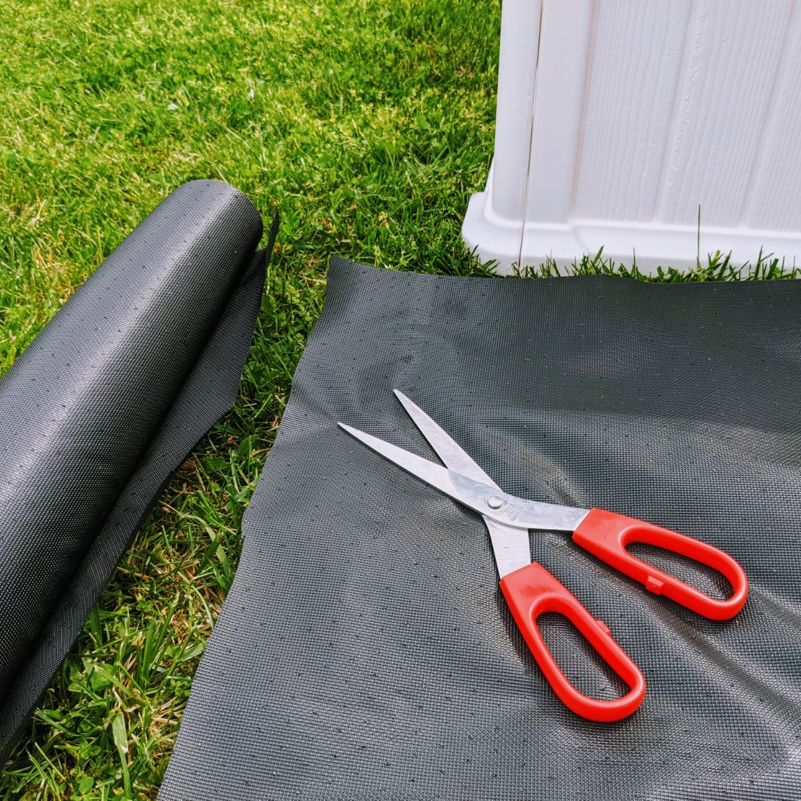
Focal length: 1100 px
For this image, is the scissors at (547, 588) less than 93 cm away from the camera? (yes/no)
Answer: Yes.
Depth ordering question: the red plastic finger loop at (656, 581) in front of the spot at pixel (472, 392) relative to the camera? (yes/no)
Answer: Yes.
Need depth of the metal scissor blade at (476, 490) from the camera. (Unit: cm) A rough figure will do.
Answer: 56
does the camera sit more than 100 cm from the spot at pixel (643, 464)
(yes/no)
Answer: No.
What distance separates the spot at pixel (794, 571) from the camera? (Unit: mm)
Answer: 532
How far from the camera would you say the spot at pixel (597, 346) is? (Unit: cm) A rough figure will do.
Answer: 65
